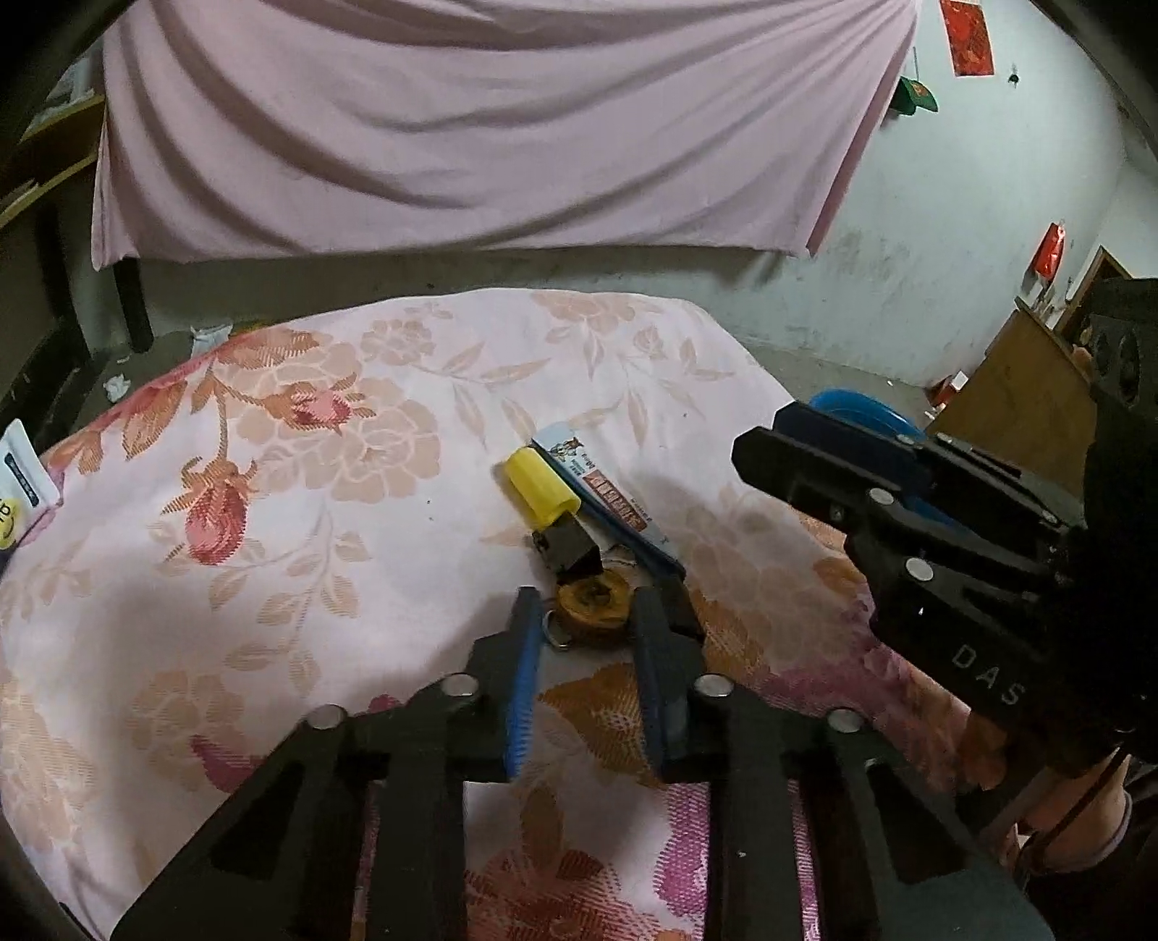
The camera defines the axes x right, y down, z forward. What's the position of the black clip relative to it in centimetres? -0.4, 1.9, 13.7
Identify the yellow cylinder and give its position relative to the camera as x, y, z in centimetres, using the axes x right, y down, z forward. -1.5, 0.1, 15.6
What is the camera-relative position of the blue-and-white wrapper, in centimetres, with the axes x right, y down, z forward? 1.3, 0.6, 16.7
